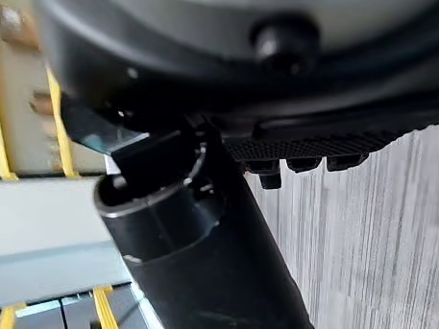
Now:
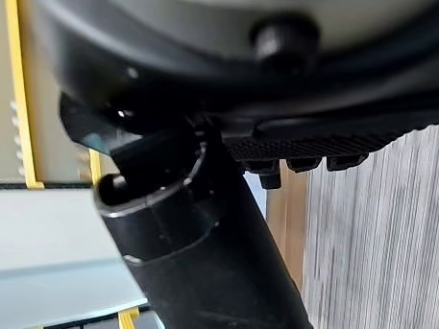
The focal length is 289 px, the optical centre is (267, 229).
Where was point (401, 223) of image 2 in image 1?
[309, 203]
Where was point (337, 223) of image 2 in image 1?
[270, 204]
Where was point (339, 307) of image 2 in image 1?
hidden
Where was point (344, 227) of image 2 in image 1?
[275, 208]
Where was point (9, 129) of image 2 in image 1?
out of view
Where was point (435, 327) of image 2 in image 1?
[332, 281]
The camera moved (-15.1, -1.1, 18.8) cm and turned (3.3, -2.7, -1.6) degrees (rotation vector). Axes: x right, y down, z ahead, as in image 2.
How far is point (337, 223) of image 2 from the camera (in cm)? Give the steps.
Match in image 1: (270, 204)
Lens distortion: small
Corrected for the turn = (270, 204) rotated by (-3.3, 2.7, 1.6) degrees = (284, 221)
Parallax in x = 284 - 337 = -53 px
Pixels from centre = 284 - 267 = 17 px
Depth = (focal length * move right - pixels from centre * move ahead) / parallax = (289 * (-15.1) - 17 * 18.8) / (-53) = (-4363.9 - 319.6) / (-53) = -4683.5 / (-53) = 88.4 cm
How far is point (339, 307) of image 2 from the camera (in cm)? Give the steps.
Match in image 1: hidden, so can't triangulate
Depth by eye ~ 92.2 cm
